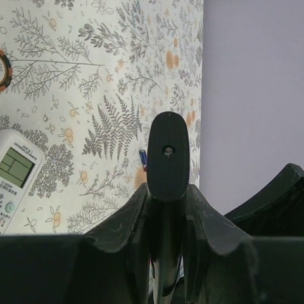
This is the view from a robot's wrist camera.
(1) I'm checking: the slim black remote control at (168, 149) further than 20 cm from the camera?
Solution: No
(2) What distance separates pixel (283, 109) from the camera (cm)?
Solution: 73 cm
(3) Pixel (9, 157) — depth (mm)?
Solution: 237 mm
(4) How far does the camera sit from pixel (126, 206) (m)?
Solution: 0.11 m
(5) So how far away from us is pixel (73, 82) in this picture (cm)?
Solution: 33 cm
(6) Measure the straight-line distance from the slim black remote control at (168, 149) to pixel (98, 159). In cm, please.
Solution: 29 cm
